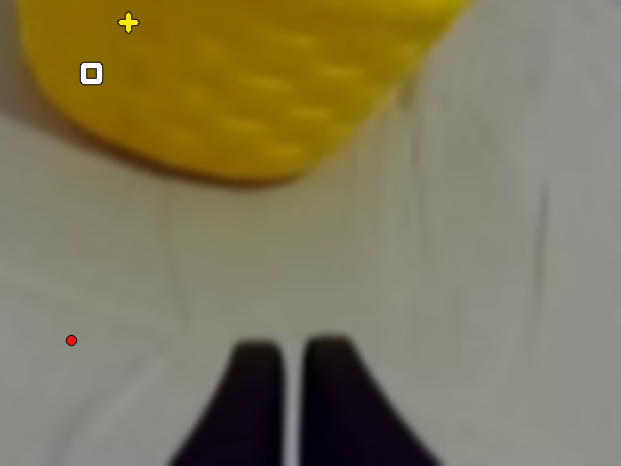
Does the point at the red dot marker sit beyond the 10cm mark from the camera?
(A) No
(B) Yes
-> B
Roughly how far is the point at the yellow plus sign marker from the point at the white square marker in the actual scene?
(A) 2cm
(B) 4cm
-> B
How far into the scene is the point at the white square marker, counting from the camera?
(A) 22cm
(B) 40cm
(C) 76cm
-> B
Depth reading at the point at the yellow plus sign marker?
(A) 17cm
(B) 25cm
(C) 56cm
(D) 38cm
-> D
